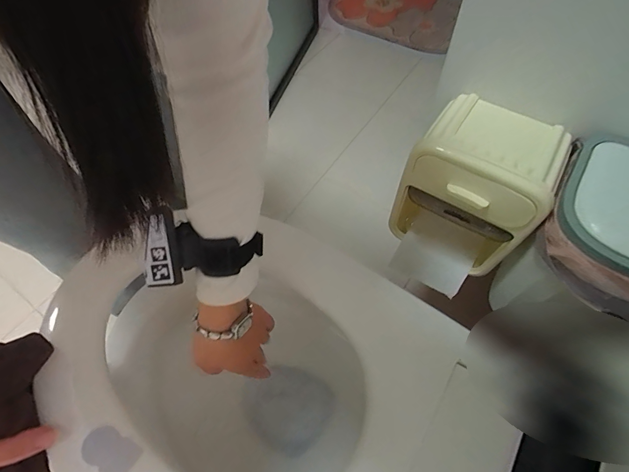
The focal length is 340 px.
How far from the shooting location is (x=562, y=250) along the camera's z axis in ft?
1.16

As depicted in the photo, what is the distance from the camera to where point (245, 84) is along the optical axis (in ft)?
0.76

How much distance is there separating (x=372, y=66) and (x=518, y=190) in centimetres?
131.6

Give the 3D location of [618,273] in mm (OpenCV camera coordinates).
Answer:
(287, 35, 321)

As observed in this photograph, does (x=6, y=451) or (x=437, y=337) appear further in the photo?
(x=437, y=337)

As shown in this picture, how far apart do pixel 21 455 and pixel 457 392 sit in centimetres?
40.9

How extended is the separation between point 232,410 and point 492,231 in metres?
0.46

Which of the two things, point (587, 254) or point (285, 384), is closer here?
point (587, 254)

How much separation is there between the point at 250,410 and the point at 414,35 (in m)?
1.42

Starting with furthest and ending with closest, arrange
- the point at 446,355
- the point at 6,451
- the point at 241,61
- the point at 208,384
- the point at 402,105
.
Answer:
1. the point at 402,105
2. the point at 208,384
3. the point at 446,355
4. the point at 6,451
5. the point at 241,61

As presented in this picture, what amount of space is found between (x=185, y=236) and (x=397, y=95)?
127.9 cm

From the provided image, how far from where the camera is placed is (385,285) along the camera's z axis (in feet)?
1.42

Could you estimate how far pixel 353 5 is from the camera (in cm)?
158.4

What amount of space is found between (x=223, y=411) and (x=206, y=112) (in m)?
0.47

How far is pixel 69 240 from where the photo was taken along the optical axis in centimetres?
45.1

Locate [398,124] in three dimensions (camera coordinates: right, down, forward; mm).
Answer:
(339, -449, 1364)

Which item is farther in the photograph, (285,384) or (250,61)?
(285,384)

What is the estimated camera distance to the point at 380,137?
1454 millimetres

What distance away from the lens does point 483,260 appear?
1.612 ft

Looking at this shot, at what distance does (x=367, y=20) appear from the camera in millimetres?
1538

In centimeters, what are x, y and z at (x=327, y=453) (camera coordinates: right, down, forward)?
(2.0, 33.0, 51.5)

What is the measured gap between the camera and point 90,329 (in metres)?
0.35

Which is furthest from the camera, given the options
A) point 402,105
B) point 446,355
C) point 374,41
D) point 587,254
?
point 374,41
